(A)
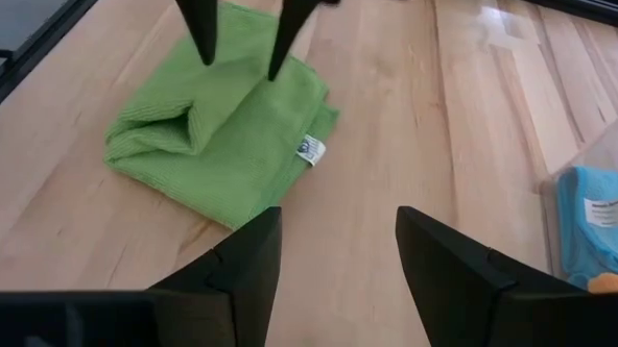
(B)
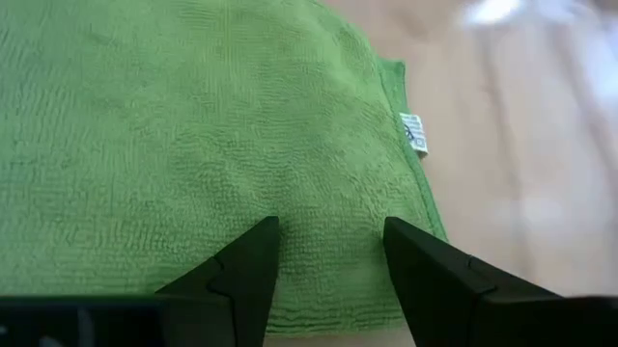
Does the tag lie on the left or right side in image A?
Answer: right
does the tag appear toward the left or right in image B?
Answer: right
